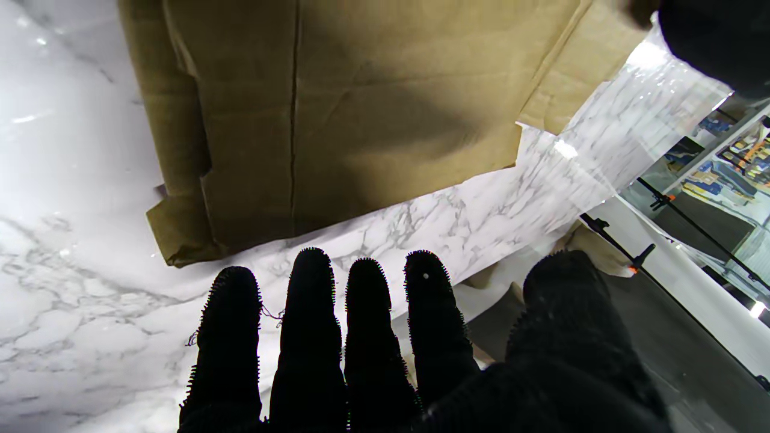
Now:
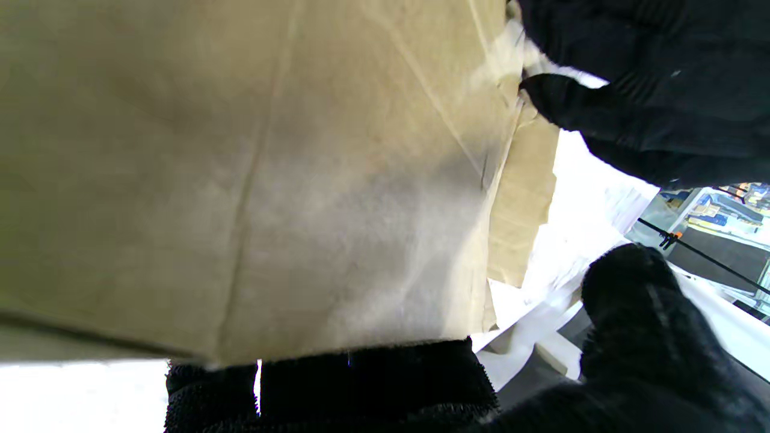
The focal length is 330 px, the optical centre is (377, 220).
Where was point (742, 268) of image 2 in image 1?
[721, 237]
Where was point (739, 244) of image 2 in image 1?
[726, 214]
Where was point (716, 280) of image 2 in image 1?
[693, 245]
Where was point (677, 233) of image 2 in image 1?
[670, 196]
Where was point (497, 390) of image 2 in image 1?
[469, 319]
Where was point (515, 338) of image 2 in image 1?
[494, 276]
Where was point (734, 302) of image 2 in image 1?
[703, 267]
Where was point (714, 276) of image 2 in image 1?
[693, 241]
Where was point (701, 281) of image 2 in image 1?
[679, 245]
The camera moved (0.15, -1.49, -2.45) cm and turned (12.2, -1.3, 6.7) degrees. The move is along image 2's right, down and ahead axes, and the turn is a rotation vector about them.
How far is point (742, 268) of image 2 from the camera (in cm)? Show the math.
Same point in image 1: (721, 237)
Lens distortion: too large to triangulate
Estimated depth ≈ 161.5 cm
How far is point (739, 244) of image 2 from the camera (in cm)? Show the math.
Same point in image 1: (726, 214)
Lens distortion: too large to triangulate
Estimated depth ≈ 179.9 cm
